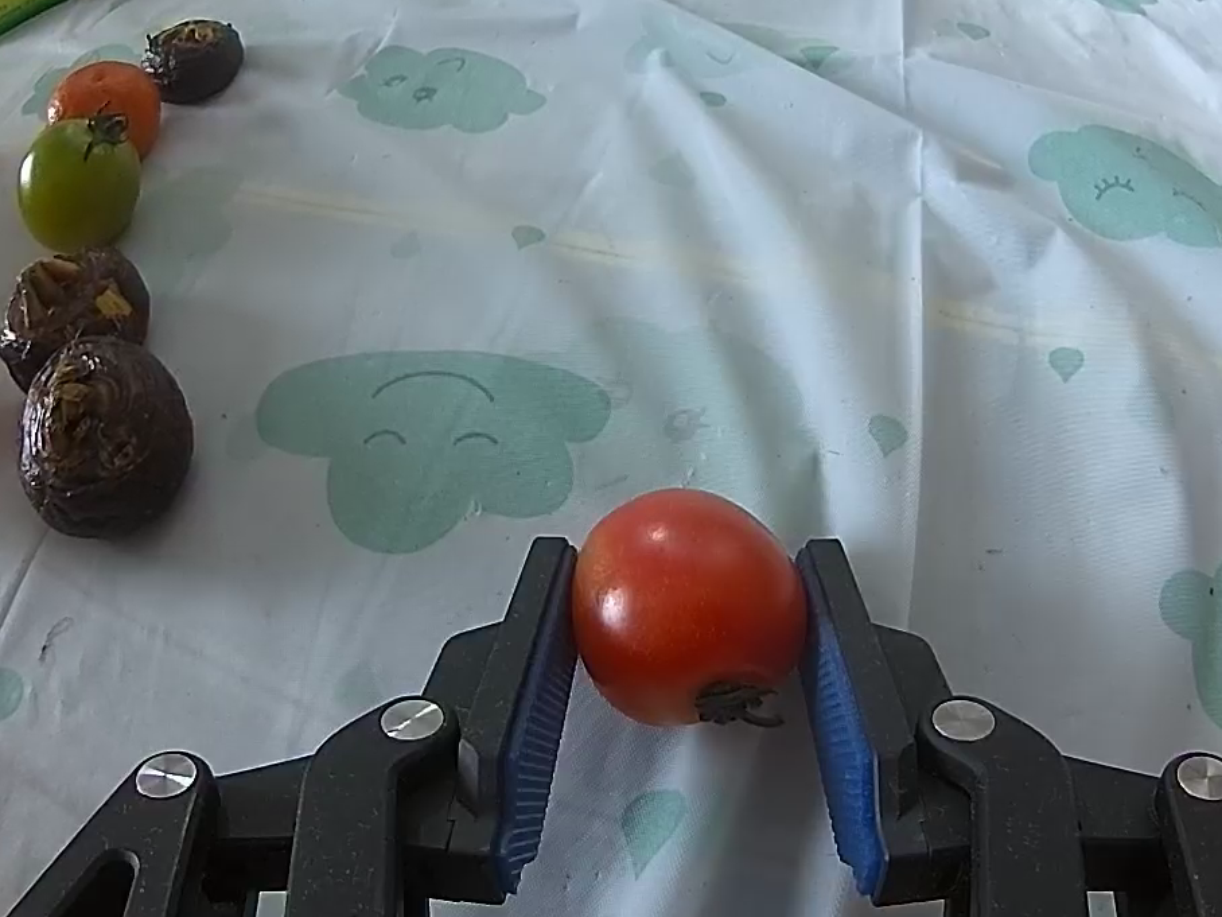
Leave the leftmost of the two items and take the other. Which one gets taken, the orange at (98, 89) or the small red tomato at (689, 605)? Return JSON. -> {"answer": "the small red tomato"}
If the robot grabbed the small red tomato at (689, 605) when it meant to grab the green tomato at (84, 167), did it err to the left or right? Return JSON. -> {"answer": "right"}
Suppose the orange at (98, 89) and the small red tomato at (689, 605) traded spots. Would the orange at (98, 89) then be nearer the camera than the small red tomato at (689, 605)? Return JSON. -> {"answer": "yes"}
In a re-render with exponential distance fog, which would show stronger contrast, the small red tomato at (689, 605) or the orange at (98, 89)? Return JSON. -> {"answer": "the small red tomato"}
